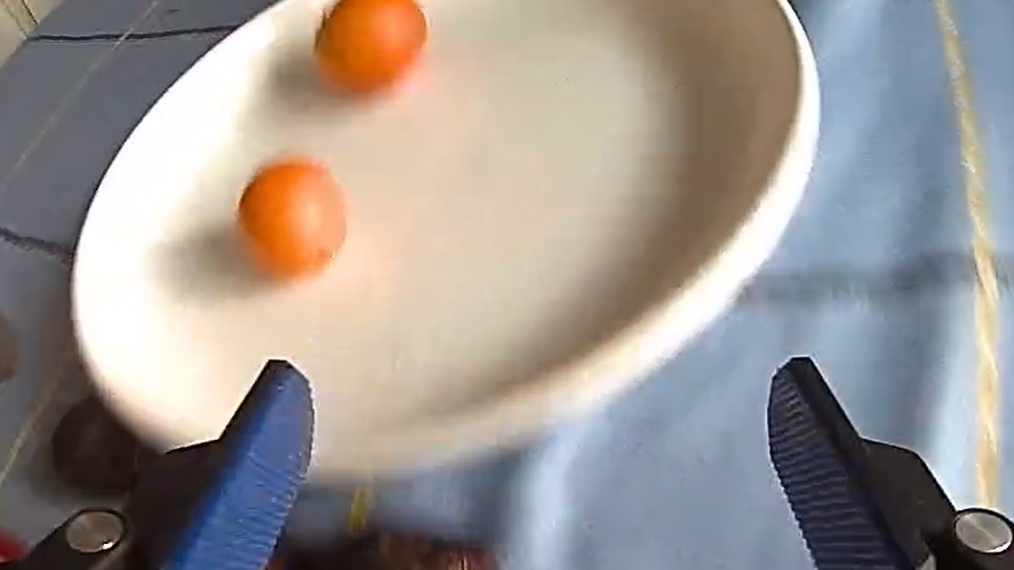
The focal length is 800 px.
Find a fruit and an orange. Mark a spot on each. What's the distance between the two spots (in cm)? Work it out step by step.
Fruit: pixel (376, 34), depth ~ 30.2 cm
Orange: pixel (289, 210), depth ~ 24.2 cm
Gap across the image ~ 6.6 cm
Depth gap = 30.2 - 24.2 = 6.0 cm
Total distance = sqrt(gap across the image**2 + depth gap**2) = sqrt(6.6**2 + 6.0**2) = 8.9 cm
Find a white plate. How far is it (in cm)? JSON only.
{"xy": [592, 156], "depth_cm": 26.3}
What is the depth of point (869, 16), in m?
0.284
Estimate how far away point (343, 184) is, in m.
0.290
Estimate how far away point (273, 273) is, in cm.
25.7
